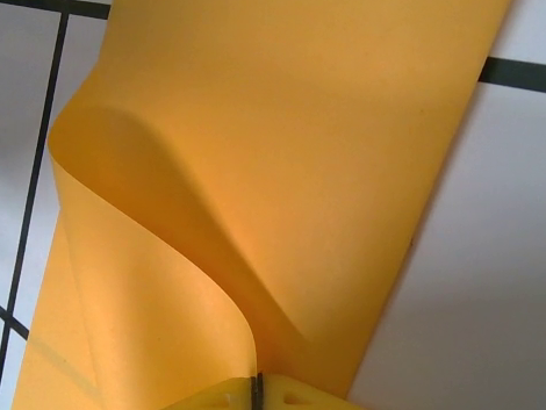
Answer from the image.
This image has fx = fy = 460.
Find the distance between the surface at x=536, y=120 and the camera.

The depth is 7.2 cm.

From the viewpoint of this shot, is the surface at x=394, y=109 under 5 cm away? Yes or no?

no

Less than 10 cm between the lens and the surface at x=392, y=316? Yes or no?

yes

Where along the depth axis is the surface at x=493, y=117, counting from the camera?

Roughly 7.5 cm from the viewpoint.

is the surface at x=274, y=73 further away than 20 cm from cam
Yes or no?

no

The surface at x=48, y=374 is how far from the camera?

Around 13.3 cm.

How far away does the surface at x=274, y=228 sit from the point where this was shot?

9.3 cm.

